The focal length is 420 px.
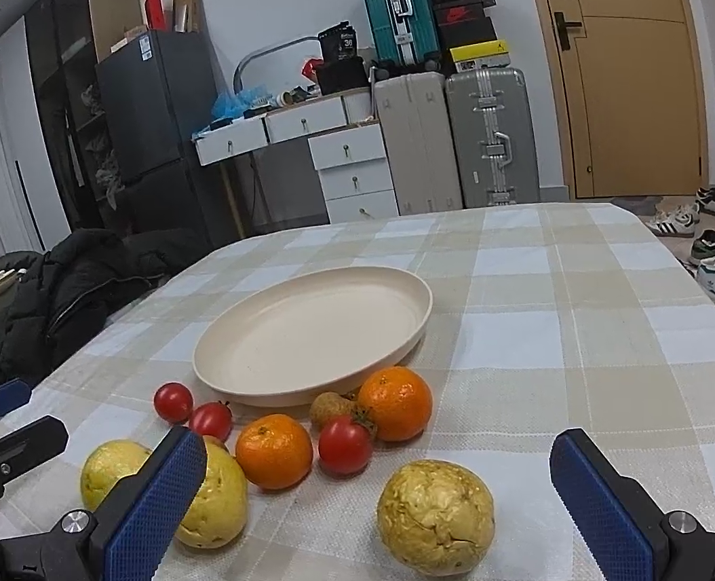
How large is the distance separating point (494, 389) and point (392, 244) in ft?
1.108

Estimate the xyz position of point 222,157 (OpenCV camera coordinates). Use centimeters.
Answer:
(-73.2, -72.8, 210.3)

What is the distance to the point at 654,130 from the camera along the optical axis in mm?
1797

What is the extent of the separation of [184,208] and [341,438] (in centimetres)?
234.1

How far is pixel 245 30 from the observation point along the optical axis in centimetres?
214.5

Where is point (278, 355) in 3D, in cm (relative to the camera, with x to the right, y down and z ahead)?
(-6.7, 5.4, 34.7)

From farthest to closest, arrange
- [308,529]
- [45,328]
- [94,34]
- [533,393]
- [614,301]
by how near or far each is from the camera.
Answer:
[94,34] → [45,328] → [614,301] → [533,393] → [308,529]

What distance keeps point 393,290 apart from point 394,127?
5.238 feet

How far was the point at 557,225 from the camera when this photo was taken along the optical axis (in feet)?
1.650

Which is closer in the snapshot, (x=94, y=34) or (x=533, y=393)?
(x=533, y=393)

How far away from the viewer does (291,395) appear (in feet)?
0.832

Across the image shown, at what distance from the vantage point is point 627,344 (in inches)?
9.89

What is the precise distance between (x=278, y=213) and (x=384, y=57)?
122.2 cm

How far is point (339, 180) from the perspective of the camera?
199.2 centimetres

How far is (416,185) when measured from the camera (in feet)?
6.240

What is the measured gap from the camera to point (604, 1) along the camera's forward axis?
1.566 metres

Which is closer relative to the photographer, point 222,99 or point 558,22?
point 558,22

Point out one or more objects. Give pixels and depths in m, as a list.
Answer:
- wrinkled yellow-brown round fruit (435,519): 0.133 m
